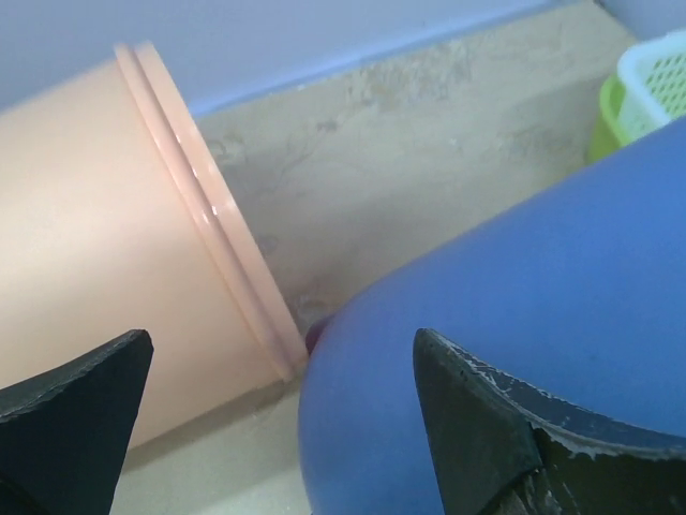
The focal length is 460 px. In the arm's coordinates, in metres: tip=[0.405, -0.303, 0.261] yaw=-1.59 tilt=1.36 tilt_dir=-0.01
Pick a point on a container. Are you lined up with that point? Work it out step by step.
Container: pixel (48, 236)
Where the gripper would land if lowered vertically: (309, 447)
Offset right in the image: about -0.098 m
Offset up in the image: about 0.048 m
Image right, in the arm's axes = (cos(yaw), sin(yaw)) = (cos(-1.59), sin(-1.59)) = (-0.019, -1.000)
Image up, in the arm's axes = (-sin(yaw), cos(yaw)) = (1.000, -0.019)
Move = offset right * image right + offset up * image up = -0.098 * (-0.019, -1.000) + 0.048 * (1.000, -0.019) = (0.050, 0.097) m
New position = tip + move = (0.405, -0.303) + (0.050, 0.097) = (0.455, -0.206) m
Length of the move = sqrt(0.050^2 + 0.097^2) = 0.109 m
Lined up (within 0.02 m)? 0.109 >= 0.02, so no
